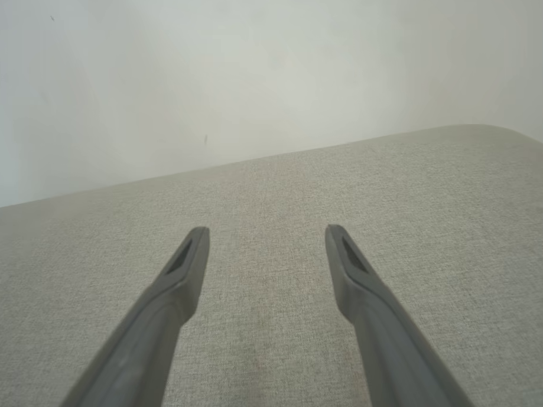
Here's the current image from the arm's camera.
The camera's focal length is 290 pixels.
Tell me the distance from the viewpoint to pixel (207, 61). Roughly is fine.
Answer: 52 centimeters
Tell me how far into the scene pixel (301, 381) sits, measured from the camera. Roughly is fine.
Answer: 15 centimeters
Between pixel (428, 256) and pixel (81, 274), which is at greater depth?
Answer: Pixel (81, 274)
Which object lies further away from the lens, pixel (253, 69) or pixel (266, 254)?
Answer: Pixel (253, 69)
Q: distance between pixel (301, 381) and pixel (81, 274)? Roughly is fine.
Answer: 21 centimeters
Range to pixel (249, 215)? Roughly is fine.
Answer: 28 centimeters
In the actual world, pixel (428, 256) is how far from pixel (266, 254)? Roughly is fine.
Answer: 12 centimeters
